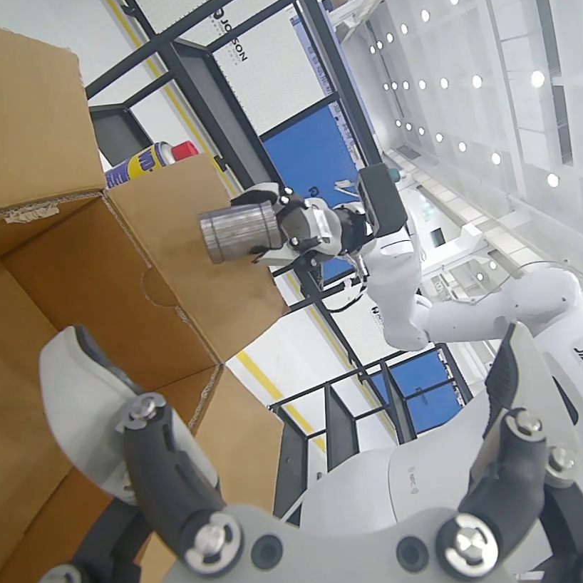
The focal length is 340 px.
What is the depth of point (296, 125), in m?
2.62
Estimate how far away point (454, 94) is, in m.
6.44
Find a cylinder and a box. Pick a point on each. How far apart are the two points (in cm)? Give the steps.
Cylinder: pixel (239, 231), depth: about 37.2 cm
Box: pixel (97, 270), depth: about 36.5 cm
Offset in the image plane: about 16.2 cm
Depth offset = 37.2 - 36.5 = 0.7 cm
Straight-line distance = sqrt(offset in the image plane^2 + depth offset^2) = sqrt(16.2^2 + 0.7^2) = 16.2 cm
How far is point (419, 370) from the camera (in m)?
3.20
